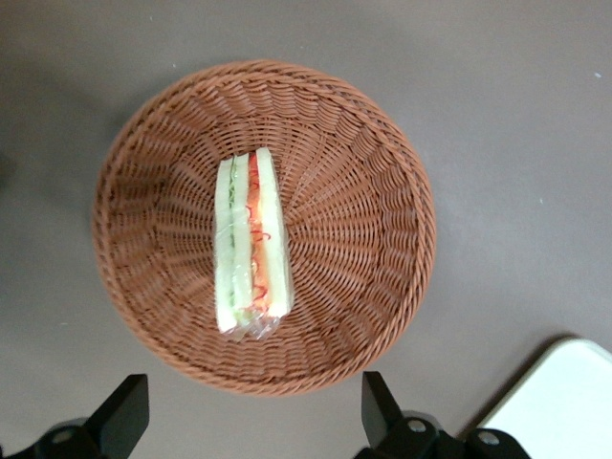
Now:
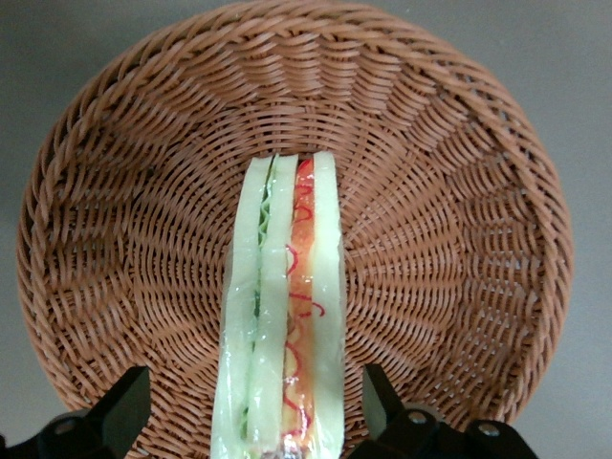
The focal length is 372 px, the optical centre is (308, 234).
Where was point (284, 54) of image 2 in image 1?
[224, 95]
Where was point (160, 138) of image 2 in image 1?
[163, 160]
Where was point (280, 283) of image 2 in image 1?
[244, 226]
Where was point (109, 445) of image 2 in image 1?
on the gripper
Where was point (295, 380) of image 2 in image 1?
[257, 273]
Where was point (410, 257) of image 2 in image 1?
[337, 204]
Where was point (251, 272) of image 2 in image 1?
[227, 223]
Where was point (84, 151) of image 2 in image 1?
[121, 177]
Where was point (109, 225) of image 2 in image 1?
[143, 221]
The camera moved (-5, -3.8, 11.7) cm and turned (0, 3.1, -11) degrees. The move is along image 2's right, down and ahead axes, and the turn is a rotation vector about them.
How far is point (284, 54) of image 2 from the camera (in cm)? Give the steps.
Match in image 1: (224, 95)
Lens distortion: small
With the camera's turn undone = (224, 95) rotated by (0, -3.1, 11) degrees = (231, 78)
Disparity in x = 231 - 284 = -53 px
Pixels from centre = 231 - 308 = -77 px
Depth = (focal length * move right - pixels from centre * move ahead) / disparity = (372 * (-5) - (-77) * 11.7) / (-53) = (-1860 - (-900.9)) / (-53) = -959.1 / (-53) = 18.1 cm
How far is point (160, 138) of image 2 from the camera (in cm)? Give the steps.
Match in image 1: (163, 160)
Lens distortion: small
With the camera's turn undone = (163, 160) rotated by (0, -3.1, 11) degrees = (157, 130)
Disparity in y = 130 - 138 = -8 px, too small to triangulate
Estimated depth ~ 20.9 cm
